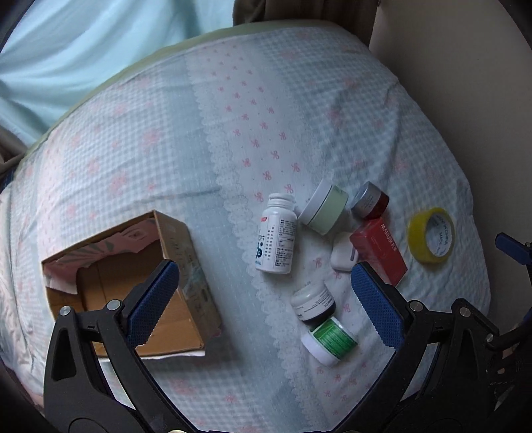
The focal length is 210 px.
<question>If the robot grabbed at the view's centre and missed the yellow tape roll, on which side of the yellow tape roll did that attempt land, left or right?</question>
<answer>left</answer>
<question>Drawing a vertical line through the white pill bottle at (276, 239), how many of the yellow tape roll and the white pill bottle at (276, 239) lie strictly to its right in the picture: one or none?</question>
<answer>one</answer>
